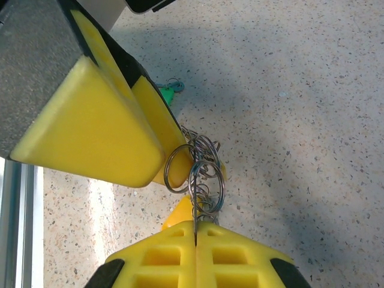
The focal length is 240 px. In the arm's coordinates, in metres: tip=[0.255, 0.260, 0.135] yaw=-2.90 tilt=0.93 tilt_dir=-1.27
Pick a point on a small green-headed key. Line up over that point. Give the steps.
Small green-headed key: at (169, 90)
Where the gripper would land: (209, 251)
Offset right in the image ≈ -0.040 m
Offset up in the image ≈ 0.175 m
Image right, in the arm's axes = (cos(yaw), sin(yaw)) = (cos(-2.90), sin(-2.90)) = (-0.971, -0.239)
Image up, in the arm's axes = (-sin(yaw), cos(yaw)) = (0.239, -0.971)
Move = offset right × image right + offset up × image up = -0.040 × (-0.971, -0.239) + 0.175 × (0.239, -0.971) = (0.081, -0.160) m
New position = tip + move = (0.255, 0.260) + (0.081, -0.160) = (0.336, 0.100) m
Distance to move = √(0.081² + (-0.160)²) = 0.179 m
Already lined up (within 0.02 m)? 0.179 ≥ 0.02, so no
